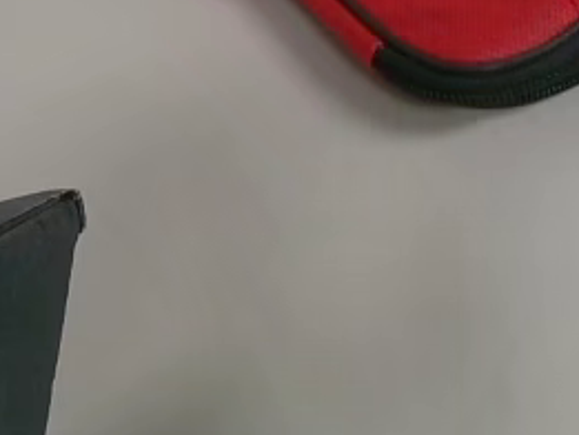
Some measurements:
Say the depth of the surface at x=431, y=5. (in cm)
Depth: 21.8 cm.

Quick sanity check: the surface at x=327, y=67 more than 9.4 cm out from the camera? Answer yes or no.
yes

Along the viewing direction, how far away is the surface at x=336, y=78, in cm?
22.6 cm, roughly.

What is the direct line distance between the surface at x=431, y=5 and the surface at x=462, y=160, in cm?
They're about 4.1 cm apart.

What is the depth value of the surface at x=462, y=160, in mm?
I'd estimate 213 mm.

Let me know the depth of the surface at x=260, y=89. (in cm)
Roughly 22.3 cm.

